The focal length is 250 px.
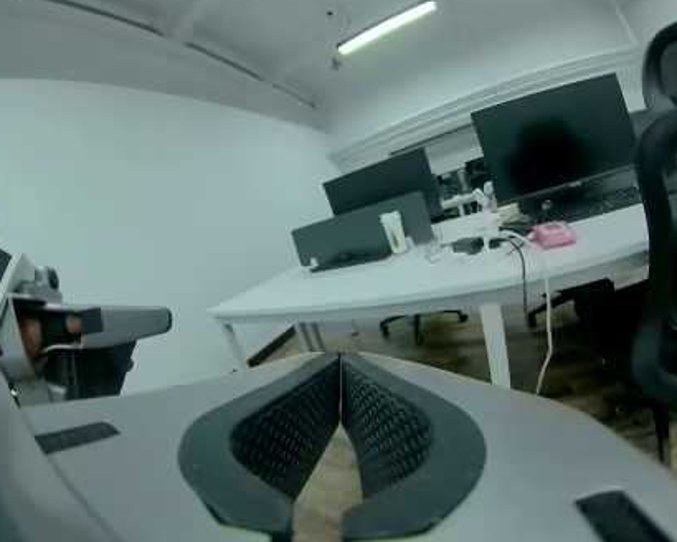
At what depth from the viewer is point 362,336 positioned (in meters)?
2.203

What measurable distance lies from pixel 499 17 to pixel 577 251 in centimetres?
398.6

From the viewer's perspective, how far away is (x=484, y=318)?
576 millimetres

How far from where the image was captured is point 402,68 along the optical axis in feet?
9.412

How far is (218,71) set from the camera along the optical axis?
6.968 ft

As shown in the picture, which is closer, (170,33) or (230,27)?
(170,33)

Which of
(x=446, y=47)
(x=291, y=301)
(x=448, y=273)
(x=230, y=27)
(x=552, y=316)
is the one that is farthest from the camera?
(x=446, y=47)

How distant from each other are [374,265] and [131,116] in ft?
7.067

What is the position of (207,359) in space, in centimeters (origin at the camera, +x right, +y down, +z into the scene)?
(-100.8, 70.7, 181.2)

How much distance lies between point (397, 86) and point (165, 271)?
12.385 ft

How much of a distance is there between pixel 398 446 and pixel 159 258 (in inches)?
79.13

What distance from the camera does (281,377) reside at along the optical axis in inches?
3.66

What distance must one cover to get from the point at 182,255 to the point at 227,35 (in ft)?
8.495

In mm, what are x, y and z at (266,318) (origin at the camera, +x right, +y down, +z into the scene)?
(-273, 183, 945)

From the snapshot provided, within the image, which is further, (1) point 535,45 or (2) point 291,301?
(1) point 535,45

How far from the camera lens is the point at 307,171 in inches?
126.36

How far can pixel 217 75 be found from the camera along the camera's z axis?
6.923 feet

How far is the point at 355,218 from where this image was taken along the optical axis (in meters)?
1.242

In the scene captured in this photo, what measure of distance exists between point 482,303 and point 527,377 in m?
0.858

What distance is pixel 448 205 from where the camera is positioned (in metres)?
3.314

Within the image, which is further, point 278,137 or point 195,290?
point 278,137

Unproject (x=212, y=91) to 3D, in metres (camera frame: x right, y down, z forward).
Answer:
(-1.376, -1.840, 2.054)

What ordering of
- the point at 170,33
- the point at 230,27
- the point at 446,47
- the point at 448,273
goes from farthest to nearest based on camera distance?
the point at 446,47, the point at 230,27, the point at 170,33, the point at 448,273
